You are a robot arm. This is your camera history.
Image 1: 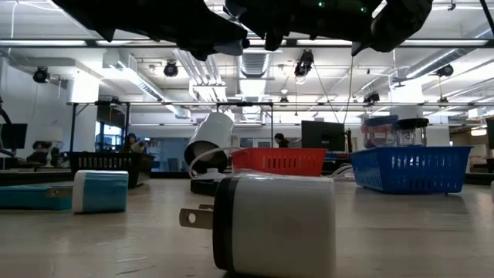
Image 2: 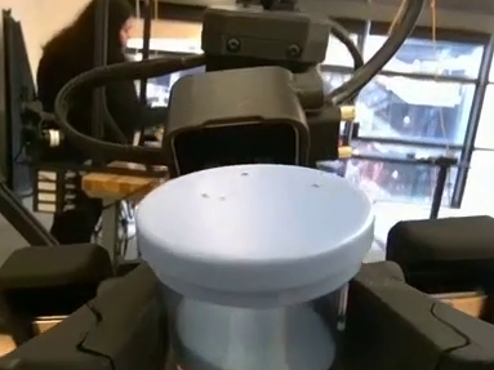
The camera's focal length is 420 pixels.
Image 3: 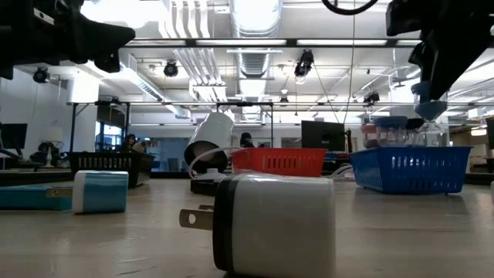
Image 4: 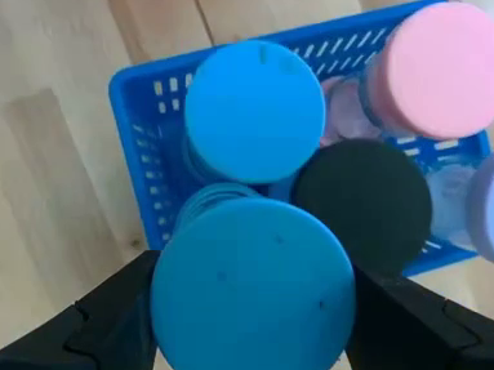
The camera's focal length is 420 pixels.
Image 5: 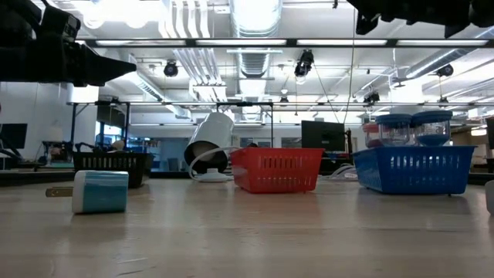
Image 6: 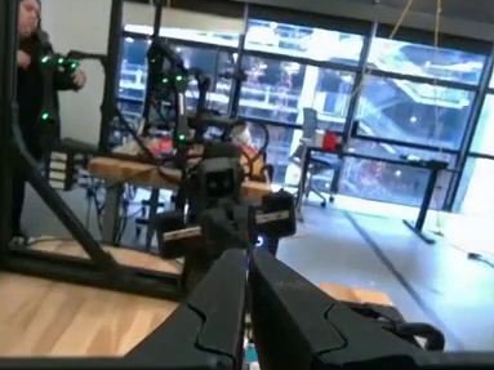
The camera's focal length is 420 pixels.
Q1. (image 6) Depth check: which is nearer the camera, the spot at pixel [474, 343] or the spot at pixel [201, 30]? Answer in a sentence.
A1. For the spot at pixel [474, 343] versus the spot at pixel [201, 30], closer to the camera is the spot at pixel [474, 343].

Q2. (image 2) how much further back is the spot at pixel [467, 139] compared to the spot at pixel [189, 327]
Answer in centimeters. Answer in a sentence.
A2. Relative to the spot at pixel [189, 327], the spot at pixel [467, 139] is further back by 427.3 cm.

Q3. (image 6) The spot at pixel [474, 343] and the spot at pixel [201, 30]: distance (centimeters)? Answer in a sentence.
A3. A straight line from the spot at pixel [474, 343] to the spot at pixel [201, 30] would be 350.8 cm long.

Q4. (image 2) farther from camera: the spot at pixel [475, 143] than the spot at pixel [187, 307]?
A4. yes

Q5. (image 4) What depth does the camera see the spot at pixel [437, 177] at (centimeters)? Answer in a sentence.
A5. The distance between the camera and the spot at pixel [437, 177] comes out to 16.7 cm.

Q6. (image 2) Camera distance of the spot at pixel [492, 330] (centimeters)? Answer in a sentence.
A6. The spot at pixel [492, 330] lies at roughly 6.6 cm from the camera.

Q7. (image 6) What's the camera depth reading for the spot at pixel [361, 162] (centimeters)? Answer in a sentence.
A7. The image puts the spot at pixel [361, 162] at a depth of 455.9 cm.

